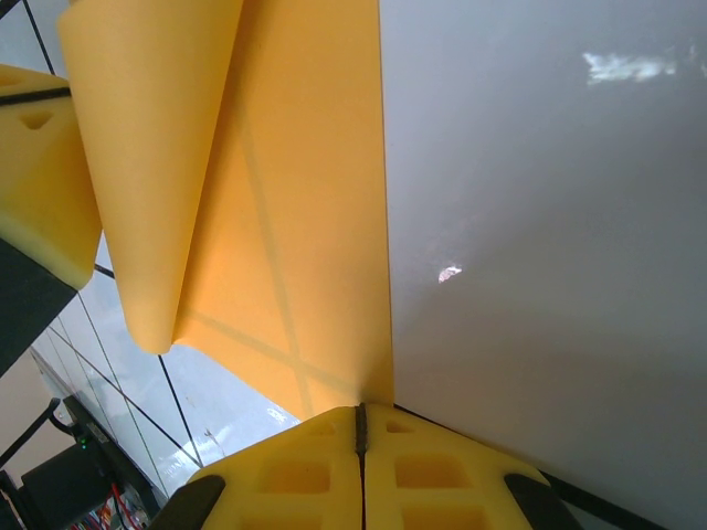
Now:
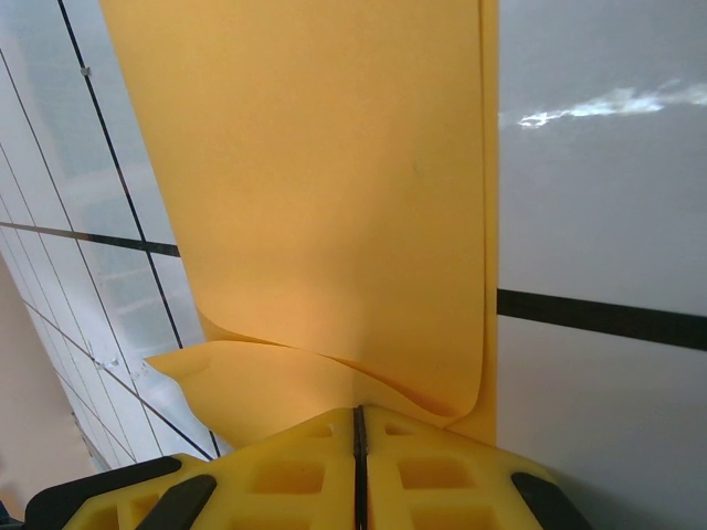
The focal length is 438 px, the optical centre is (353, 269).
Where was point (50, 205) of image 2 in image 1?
out of view
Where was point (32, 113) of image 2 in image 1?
out of view
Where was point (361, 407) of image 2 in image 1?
on the gripper
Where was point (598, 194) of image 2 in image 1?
out of view
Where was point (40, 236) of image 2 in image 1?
out of view
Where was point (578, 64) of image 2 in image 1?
out of view
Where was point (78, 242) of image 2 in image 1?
out of view
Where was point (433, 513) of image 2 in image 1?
on the gripper
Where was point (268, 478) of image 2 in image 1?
on the gripper
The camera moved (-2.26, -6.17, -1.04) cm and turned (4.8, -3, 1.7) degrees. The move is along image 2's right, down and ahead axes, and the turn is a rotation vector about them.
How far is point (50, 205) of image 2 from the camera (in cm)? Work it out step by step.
In image 1: out of view, so can't triangulate
Depth by eye: about 23.6 cm
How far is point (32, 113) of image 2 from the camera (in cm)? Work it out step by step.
In image 1: out of view, so can't triangulate
Depth by eye: about 19.4 cm
